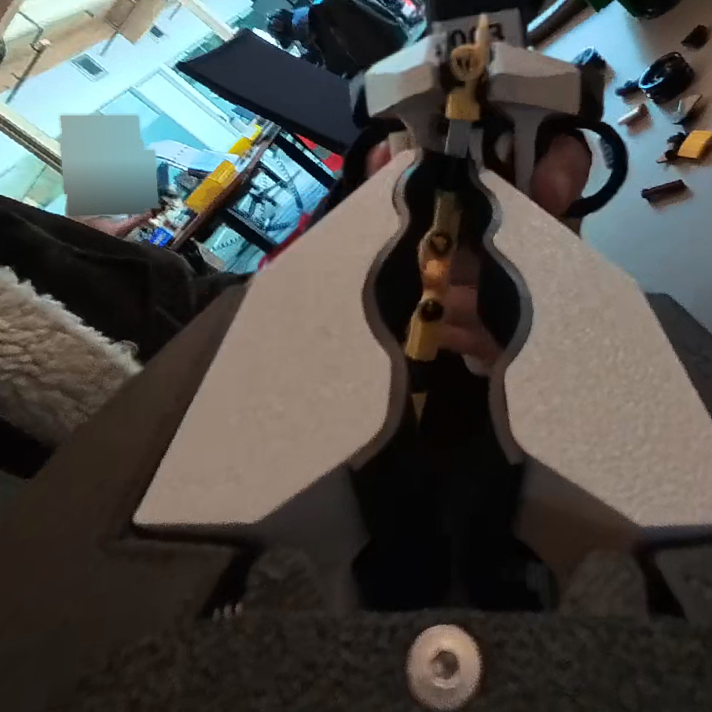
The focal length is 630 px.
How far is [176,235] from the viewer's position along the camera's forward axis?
11.811ft

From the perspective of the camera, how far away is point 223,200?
3326mm

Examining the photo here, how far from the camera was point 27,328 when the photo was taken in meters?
0.33

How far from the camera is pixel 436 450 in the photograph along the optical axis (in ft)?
1.00

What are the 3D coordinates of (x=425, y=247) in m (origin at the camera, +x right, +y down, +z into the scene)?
(0.015, -0.024, 0.132)

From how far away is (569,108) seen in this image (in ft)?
0.52

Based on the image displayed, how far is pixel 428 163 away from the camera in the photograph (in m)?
0.13

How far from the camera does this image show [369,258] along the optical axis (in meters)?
0.10

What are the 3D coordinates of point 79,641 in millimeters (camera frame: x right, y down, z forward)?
(-23, 23, 65)

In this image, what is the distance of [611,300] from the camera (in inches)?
3.47

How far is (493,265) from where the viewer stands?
3.93 inches
